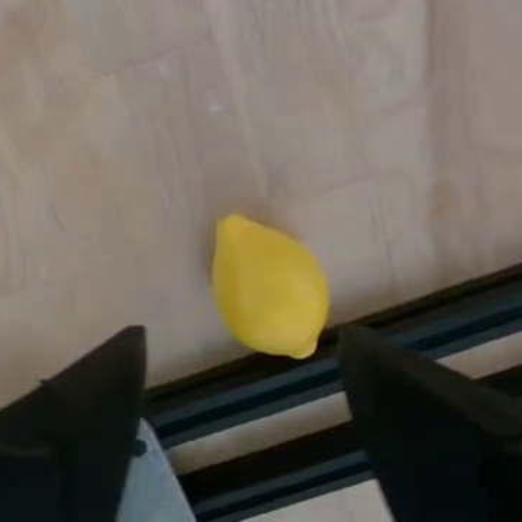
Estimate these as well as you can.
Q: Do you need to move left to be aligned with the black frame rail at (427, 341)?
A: no
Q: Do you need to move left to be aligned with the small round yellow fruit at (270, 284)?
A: no
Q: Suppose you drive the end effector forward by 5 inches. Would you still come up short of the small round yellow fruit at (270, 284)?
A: no
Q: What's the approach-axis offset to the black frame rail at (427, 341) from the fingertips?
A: 0.079 meters
